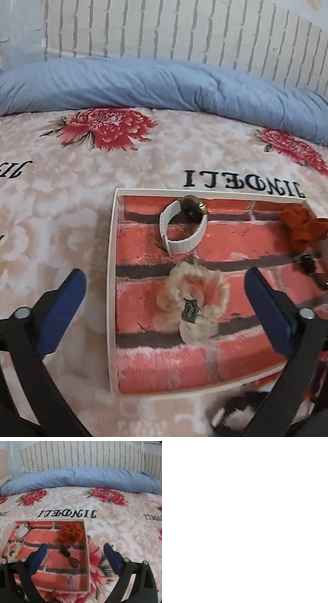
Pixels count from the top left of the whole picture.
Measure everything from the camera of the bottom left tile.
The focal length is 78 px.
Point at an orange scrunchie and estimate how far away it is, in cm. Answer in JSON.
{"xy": [70, 534], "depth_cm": 19.8}
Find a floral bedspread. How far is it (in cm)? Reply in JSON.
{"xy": [125, 527], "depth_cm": 27.3}
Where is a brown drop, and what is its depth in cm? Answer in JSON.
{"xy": [73, 560], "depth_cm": 20.0}
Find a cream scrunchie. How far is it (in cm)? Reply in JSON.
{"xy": [13, 551], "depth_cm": 18.7}
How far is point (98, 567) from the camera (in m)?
0.188
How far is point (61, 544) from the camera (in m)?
0.239
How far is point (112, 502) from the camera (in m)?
0.407
